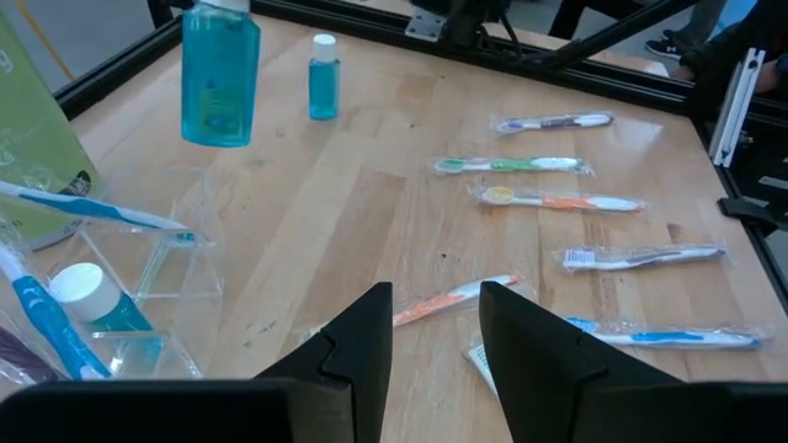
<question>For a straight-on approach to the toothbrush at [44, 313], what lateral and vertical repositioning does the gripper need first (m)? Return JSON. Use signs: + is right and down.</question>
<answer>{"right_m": -0.164, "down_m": 0.039}</answer>
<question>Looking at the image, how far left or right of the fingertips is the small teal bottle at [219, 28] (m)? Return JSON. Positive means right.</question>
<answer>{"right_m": -0.095}</answer>
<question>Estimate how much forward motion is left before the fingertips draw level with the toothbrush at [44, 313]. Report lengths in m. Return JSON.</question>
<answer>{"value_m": 0.052}</answer>
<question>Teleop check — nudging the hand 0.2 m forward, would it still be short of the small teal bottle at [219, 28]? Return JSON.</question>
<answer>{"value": false}</answer>
